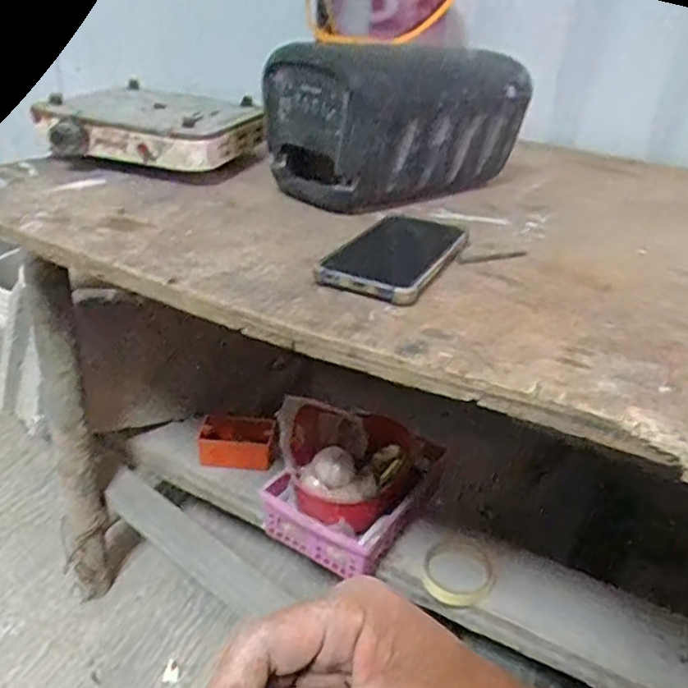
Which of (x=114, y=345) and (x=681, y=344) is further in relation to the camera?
(x=114, y=345)

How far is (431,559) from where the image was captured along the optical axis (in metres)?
0.76

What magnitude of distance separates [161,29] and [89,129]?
2.006 feet

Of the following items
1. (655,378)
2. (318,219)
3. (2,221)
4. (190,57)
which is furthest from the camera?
(190,57)

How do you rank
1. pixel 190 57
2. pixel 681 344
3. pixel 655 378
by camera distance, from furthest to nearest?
pixel 190 57, pixel 681 344, pixel 655 378

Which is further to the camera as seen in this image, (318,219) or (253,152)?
(253,152)

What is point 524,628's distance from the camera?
27.91 inches

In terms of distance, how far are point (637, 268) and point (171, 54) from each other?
938mm

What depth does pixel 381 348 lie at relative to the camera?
39.2cm

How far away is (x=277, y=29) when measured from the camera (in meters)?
0.98

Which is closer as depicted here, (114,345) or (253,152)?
(253,152)

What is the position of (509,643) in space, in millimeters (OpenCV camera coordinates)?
(190, 344, 725)

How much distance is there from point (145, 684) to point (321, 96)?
0.75 meters

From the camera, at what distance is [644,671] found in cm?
67.4

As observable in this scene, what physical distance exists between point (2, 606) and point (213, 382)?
430 mm

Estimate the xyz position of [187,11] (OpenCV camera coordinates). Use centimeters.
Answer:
(-26.8, -57.0, 107.9)

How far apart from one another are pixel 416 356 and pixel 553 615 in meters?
0.49

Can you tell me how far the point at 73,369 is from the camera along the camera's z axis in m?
0.75

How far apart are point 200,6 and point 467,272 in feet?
2.70

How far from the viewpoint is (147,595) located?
36.00 inches

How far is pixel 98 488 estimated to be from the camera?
0.84m

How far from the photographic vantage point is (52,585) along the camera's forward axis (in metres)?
0.93

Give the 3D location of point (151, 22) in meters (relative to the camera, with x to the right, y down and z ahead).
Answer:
(-0.343, -0.573, 1.124)
